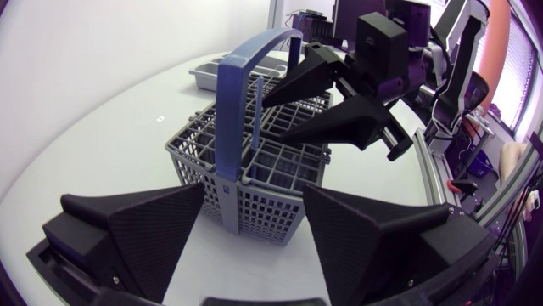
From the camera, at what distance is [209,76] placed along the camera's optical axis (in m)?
0.473

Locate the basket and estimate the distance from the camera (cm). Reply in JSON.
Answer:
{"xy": [195, 139], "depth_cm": 19.0}

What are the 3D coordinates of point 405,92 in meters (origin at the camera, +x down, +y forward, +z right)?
(-0.053, 0.172, 0.161)

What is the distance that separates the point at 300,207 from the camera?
0.505 feet

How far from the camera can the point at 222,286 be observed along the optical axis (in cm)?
16.9

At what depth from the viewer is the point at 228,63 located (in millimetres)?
105

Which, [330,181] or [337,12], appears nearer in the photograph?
[330,181]

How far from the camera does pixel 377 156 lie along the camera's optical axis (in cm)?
36.8

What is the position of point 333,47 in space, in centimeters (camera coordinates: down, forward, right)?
(-72.4, 133.0, 55.6)

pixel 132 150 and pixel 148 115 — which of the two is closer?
pixel 132 150

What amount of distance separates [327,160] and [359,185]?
17.6 cm

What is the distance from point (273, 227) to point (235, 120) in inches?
5.08

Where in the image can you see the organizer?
(212, 72)

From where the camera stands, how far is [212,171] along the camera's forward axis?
16.7 centimetres

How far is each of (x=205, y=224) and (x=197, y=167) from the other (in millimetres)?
108

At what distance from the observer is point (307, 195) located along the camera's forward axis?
0.100 metres

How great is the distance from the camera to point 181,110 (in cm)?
43.2

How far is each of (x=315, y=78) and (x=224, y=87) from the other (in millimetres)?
112

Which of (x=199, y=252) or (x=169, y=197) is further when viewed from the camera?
(x=199, y=252)
